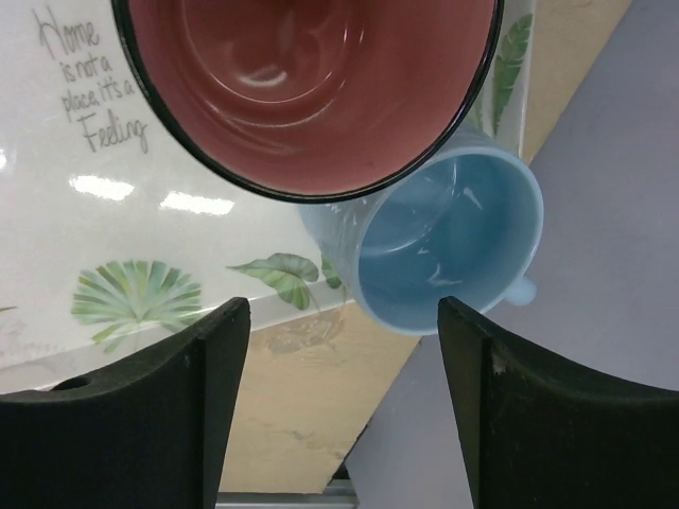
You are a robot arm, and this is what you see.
I need to know which of pixel column 21, row 163 and pixel column 263, row 458 is farther from the camera.
Answer:
Pixel column 263, row 458.
In three-dimensional space, how far apart are pixel column 263, row 458 and pixel column 21, row 163?
Answer:
283 mm.
Need the closer of pixel column 37, row 107 and pixel column 614, row 104 to the camera.
Answer:
Pixel column 37, row 107.
Estimate the distance between the camera and pixel column 333, row 171.
Answer:
120 mm.
Estimate depth: pixel column 324, row 346.
Answer:
308 mm.
